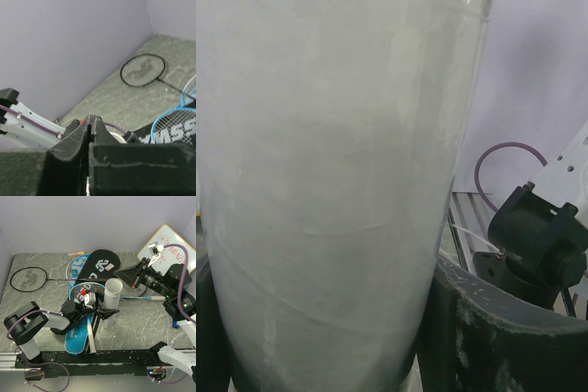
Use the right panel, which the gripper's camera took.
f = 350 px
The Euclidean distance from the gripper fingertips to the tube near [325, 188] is 8.8 cm.
